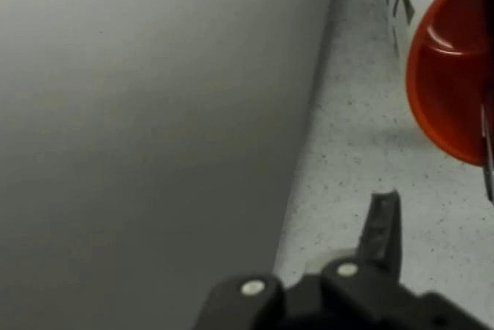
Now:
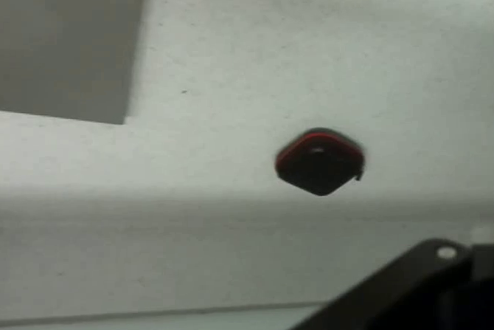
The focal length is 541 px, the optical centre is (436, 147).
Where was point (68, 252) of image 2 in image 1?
out of view
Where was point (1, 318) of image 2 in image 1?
out of view
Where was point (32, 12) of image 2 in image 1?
[163, 284]
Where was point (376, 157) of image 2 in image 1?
out of view
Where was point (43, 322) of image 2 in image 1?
out of view
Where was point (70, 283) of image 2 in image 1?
out of view
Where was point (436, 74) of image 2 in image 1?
out of view
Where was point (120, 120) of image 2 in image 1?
out of view
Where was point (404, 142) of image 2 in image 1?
out of view
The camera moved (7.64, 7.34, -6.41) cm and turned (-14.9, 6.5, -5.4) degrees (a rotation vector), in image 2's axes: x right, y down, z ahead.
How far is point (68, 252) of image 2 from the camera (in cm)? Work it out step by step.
In image 1: out of view, so can't triangulate
Estimated depth ≈ 55.5 cm
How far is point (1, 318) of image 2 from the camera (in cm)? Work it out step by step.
In image 1: out of view, so can't triangulate
Estimated depth ≈ 51.3 cm
